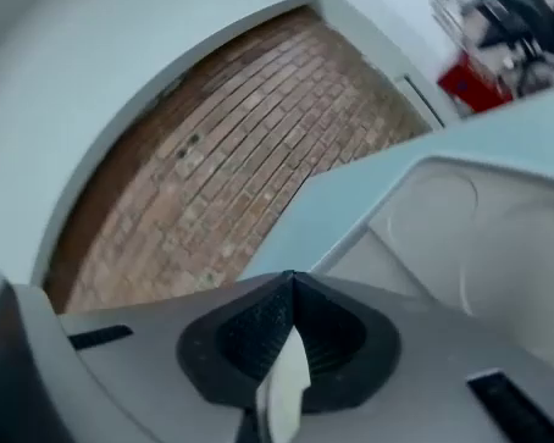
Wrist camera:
Find the real distance, not the image one, between the spot at [383, 89] and the spot at [447, 230]. Measure in mm. Just the number.
1202

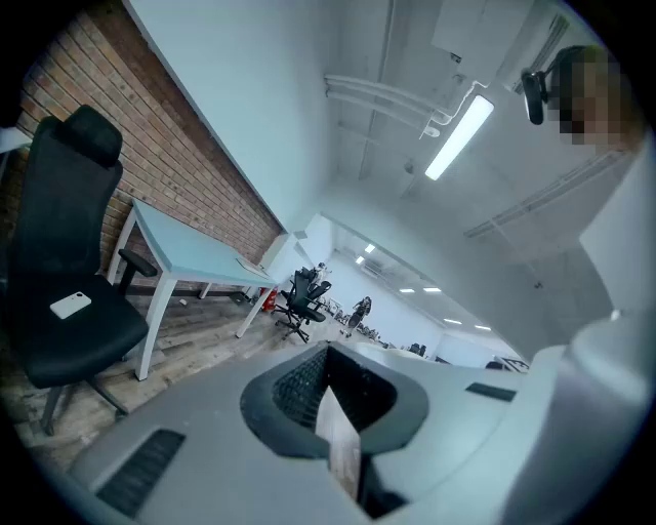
Find the real distance, not the image one, between the table at [189, 252] and the spot at [396, 202]. Measure in mm. Just the number.
3333

